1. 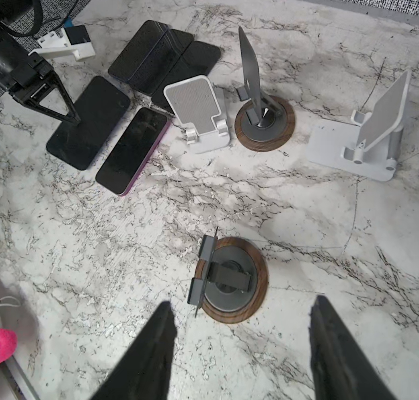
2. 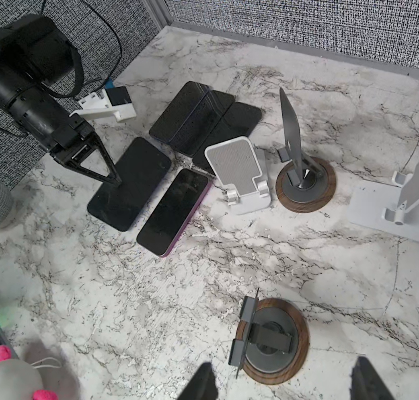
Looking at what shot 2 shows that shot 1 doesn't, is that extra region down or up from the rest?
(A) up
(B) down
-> (A) up
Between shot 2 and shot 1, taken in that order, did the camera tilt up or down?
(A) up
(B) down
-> (B) down
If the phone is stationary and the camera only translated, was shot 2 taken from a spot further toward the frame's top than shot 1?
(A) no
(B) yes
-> (B) yes
